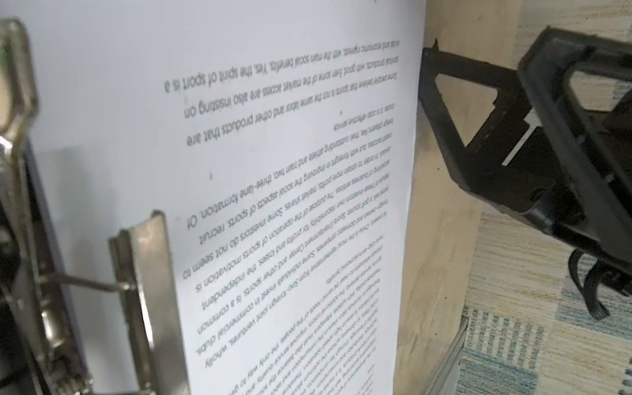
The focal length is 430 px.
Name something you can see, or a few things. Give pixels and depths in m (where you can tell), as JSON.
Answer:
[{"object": "metal clip", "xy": [158, 359]}, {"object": "lever", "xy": [2, 74], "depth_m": 0.067}]

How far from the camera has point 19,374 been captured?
77mm

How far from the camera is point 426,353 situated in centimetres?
42.4

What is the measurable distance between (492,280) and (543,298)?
0.209 feet

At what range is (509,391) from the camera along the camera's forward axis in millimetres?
653

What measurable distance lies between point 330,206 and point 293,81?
2.23 inches

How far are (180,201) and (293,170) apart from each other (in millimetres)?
55

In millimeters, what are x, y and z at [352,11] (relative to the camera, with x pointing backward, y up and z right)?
(-176, 65, 12)

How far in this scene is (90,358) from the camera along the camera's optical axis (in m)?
0.089

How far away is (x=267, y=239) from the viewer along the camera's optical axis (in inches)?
5.80

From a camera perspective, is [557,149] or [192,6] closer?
[192,6]

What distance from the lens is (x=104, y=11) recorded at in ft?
0.279

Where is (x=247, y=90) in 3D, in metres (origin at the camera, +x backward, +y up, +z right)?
(-0.127, 0.029, -0.021)

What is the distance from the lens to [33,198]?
0.248 ft

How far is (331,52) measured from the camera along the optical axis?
0.166 meters

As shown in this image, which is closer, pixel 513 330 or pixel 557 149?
pixel 557 149

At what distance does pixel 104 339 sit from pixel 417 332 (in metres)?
0.325

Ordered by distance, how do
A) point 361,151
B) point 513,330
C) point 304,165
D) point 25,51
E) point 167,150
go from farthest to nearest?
point 513,330 → point 361,151 → point 304,165 → point 167,150 → point 25,51
